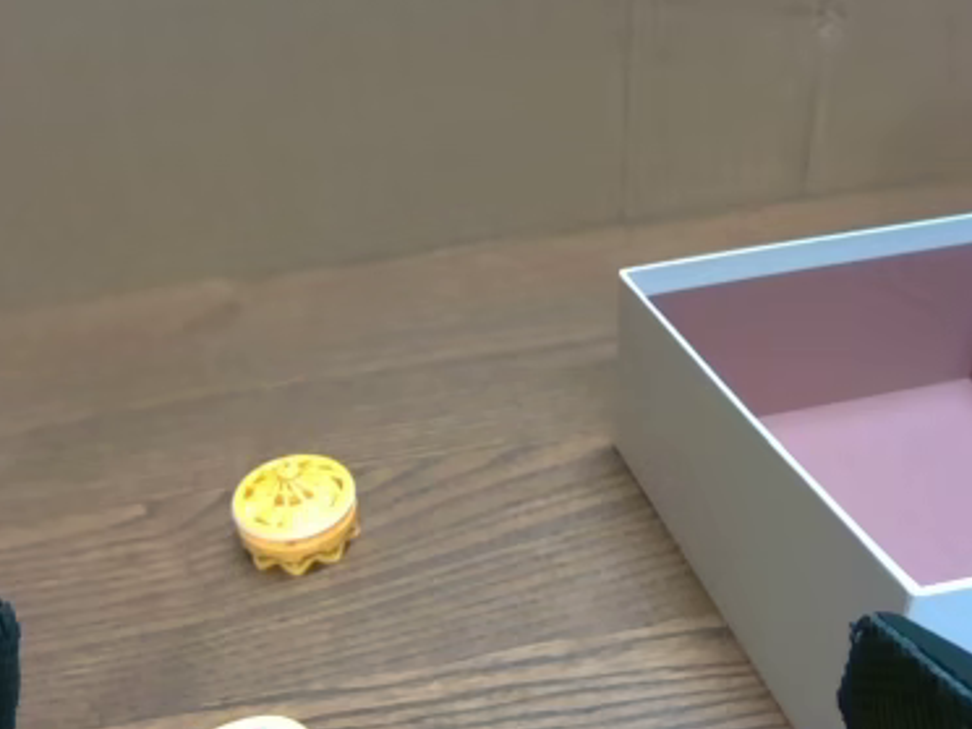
Side to side, the width of the yellow round toy at (296, 497) is about 0.047 metres.
The photo places the yellow round toy at (296, 497) at a depth of 0.348 metres.
